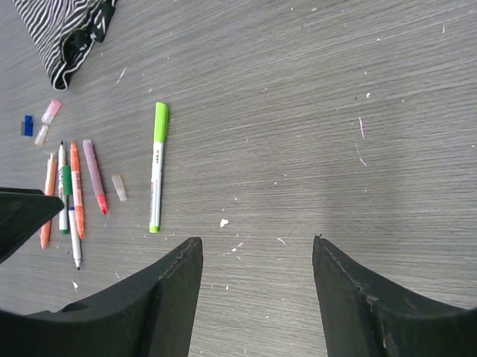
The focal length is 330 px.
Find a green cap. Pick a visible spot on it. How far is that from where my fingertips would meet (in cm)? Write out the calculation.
Where the fingertips would meet: pixel (254, 242), depth ≈ 14.9 cm
Green cap: pixel (161, 110), depth ≈ 34.9 cm
Forward = object depth − fingertip depth = 34.9 − 14.9 = 20.0 cm
Right of the fingertips ≈ -10.3 cm
Down from the fingertips ≈ -11.8 cm
Distance = √(forward² + right² + down²) = √(20.0² + (-10.3)² + (-11.8)²) = 25.4 cm
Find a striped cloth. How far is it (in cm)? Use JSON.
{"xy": [65, 28], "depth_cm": 42.4}
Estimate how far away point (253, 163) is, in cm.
30.1
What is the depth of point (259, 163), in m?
0.298
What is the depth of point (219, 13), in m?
0.324
